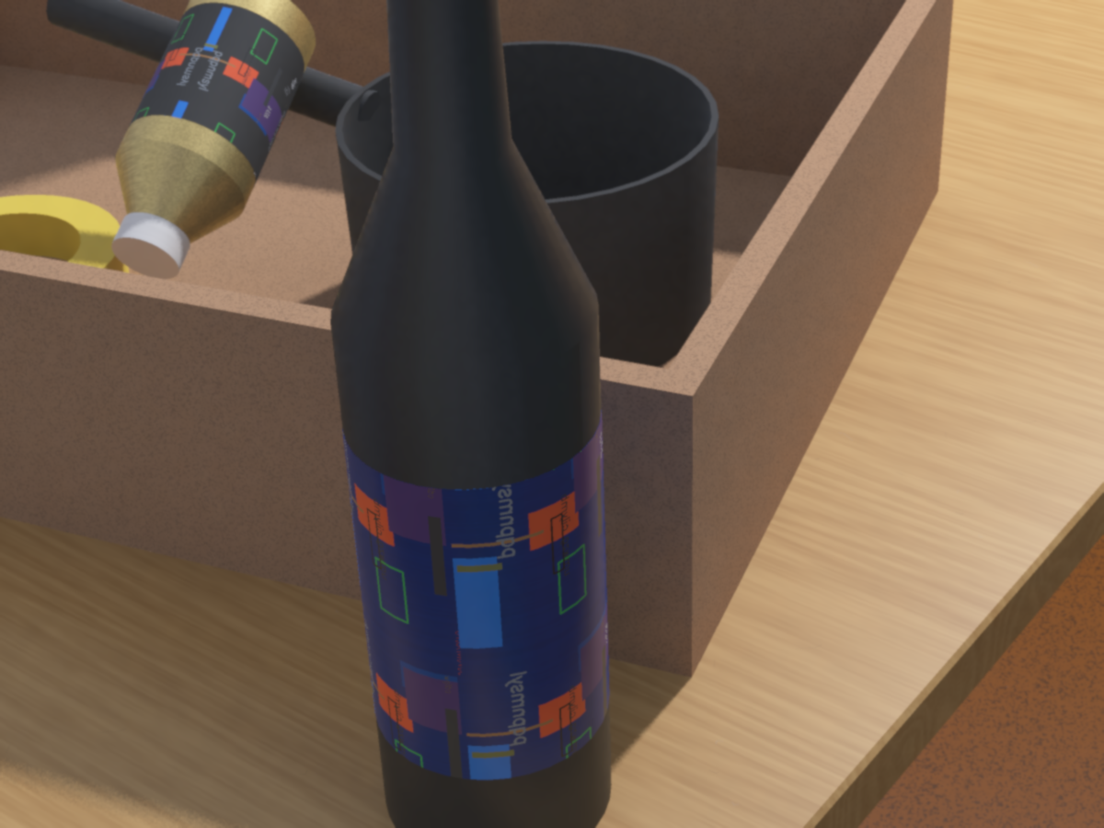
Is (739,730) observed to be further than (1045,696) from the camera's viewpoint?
No

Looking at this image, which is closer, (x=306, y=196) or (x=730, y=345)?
(x=730, y=345)

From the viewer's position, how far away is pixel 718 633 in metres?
0.718

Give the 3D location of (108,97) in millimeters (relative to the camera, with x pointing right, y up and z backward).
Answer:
(-258, 184, -1134)

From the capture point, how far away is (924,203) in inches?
38.28

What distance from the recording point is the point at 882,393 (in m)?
0.848

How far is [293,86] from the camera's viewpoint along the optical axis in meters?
0.866

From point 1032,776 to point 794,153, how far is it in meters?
1.057

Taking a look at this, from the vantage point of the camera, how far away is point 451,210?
1.685 feet

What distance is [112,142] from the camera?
108.4cm

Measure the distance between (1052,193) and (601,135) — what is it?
23.7cm

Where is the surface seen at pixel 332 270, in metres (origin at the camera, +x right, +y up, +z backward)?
(-0.107, 0.070, -0.952)

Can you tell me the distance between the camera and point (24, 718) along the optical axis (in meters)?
0.693

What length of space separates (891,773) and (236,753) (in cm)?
22.8

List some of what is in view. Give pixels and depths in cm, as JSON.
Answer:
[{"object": "bottle", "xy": [206, 126], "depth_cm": 82.2}]

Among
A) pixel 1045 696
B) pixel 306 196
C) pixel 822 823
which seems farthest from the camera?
pixel 1045 696

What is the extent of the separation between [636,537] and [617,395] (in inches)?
2.27

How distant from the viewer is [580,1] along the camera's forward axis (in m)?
1.010
